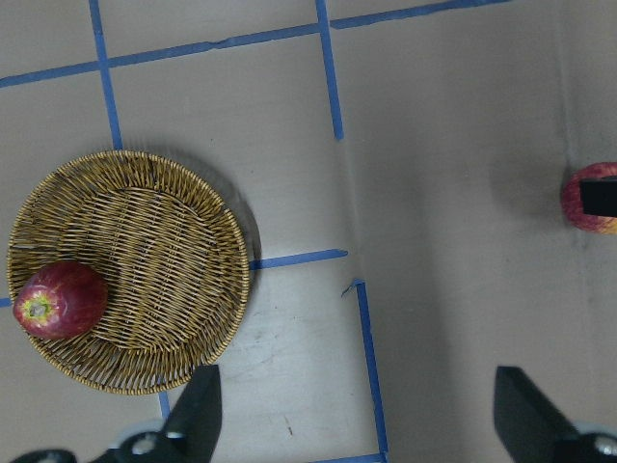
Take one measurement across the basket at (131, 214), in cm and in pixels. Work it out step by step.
Real size ≈ 25.3 cm
Opposite edges: (128, 150), (128, 394)
Apparent size = 394 − 150 = 244 px
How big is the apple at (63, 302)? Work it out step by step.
Real size ≈ 7.5 cm
Opposite edges: (34, 273), (90, 329)
Apparent size = √((90 − 34)² + (329 − 273)²) = 79 px
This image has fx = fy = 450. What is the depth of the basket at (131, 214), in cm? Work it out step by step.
Distance from the camera = focal length × real size / apparent size = 450 × 25.3 / 244 = 46.7 cm
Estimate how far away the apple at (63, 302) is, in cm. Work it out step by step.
Distance from the camera = focal length × real size / apparent size = 450 × 7.5 / 79 = 42.7 cm
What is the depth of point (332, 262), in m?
0.482
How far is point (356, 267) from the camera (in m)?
0.482
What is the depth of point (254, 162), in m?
0.477
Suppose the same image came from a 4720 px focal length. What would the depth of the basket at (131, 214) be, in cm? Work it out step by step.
Distance from the camera = focal length × real size / apparent size = 4720 × 25.3 / 244 = 489.4 cm
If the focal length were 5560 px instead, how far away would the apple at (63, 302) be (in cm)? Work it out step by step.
Distance from the camera = focal length × real size / apparent size = 5560 × 7.5 / 79 = 527.8 cm
